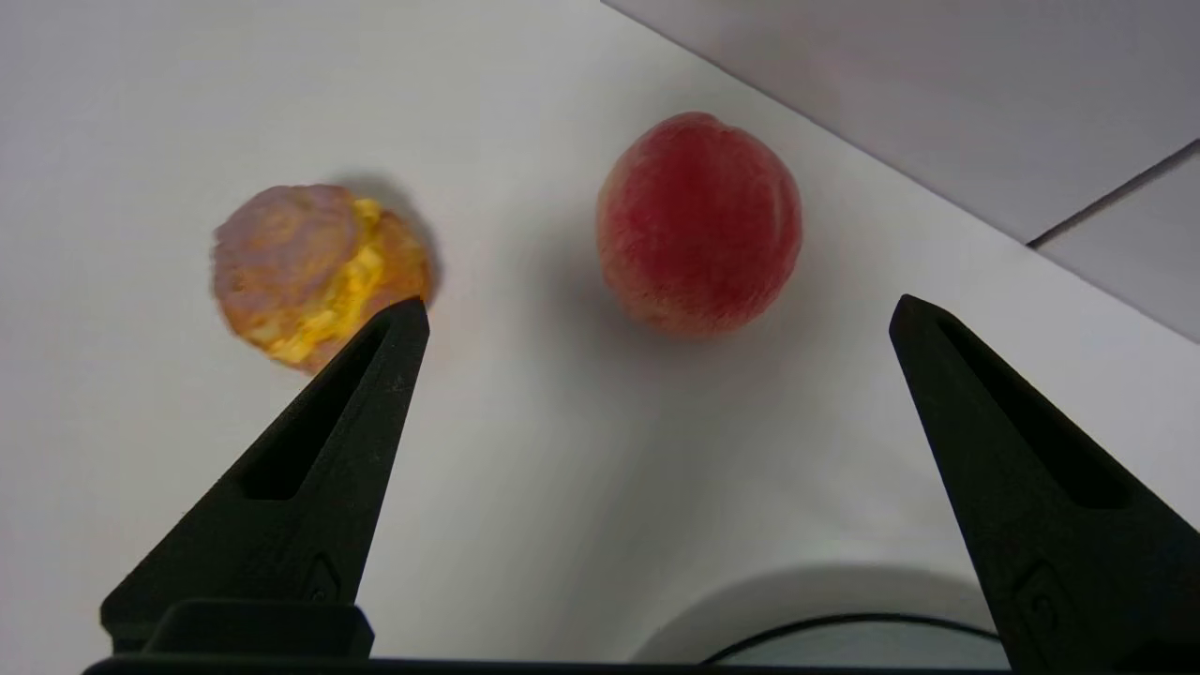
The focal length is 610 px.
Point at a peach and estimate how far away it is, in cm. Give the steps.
Pixel: (697, 204)
Opposite edges: (650, 323), (745, 132)
Apparent size = sqrt((745 - 650)^2 + (323 - 132)^2) = 213 px
Physical size: about 7.0 cm
Distance = focal length * physical size / apparent size = 610 * 7.0 / 213 = 20.0 cm
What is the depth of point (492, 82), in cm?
30.4
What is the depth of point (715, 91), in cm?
29.4
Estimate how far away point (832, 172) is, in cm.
27.8
